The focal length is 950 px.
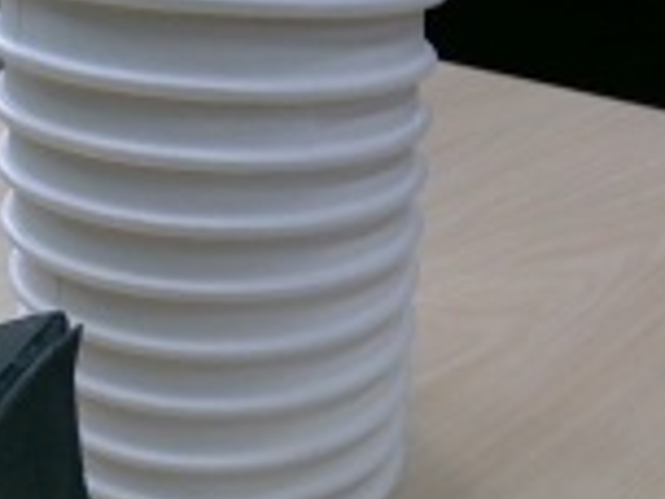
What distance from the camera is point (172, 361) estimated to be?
175 millimetres

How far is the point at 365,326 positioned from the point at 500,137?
12.85 inches

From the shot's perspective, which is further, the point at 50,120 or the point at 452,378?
the point at 452,378

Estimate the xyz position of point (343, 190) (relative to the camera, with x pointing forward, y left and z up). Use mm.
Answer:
(174, -2, 11)

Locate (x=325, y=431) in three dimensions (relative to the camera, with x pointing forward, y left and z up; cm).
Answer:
(19.0, 0.1, -3.7)

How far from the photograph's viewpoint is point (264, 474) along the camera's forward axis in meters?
0.186

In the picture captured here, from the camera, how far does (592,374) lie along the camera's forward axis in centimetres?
27.1

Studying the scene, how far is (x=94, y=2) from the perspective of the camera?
0.508 ft

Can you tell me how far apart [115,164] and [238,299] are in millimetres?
32

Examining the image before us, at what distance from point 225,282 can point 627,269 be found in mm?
216

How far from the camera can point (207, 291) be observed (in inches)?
6.60

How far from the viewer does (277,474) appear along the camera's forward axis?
18.8 centimetres

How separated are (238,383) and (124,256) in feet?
0.104

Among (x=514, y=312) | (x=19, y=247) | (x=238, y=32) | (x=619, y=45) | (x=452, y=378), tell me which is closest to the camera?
(x=238, y=32)

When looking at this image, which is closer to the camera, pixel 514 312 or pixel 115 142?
pixel 115 142

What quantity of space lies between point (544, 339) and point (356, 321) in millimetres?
122

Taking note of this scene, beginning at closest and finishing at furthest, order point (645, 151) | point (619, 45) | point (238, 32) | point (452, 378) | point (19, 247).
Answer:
point (238, 32), point (19, 247), point (452, 378), point (645, 151), point (619, 45)

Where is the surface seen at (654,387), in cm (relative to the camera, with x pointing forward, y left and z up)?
(26.5, -9.1, -3.9)

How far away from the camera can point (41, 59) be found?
0.527ft

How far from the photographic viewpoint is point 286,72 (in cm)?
15.9

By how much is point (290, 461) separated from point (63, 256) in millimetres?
59

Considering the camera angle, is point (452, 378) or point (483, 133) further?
point (483, 133)

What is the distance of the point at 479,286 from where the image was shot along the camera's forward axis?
1.065ft
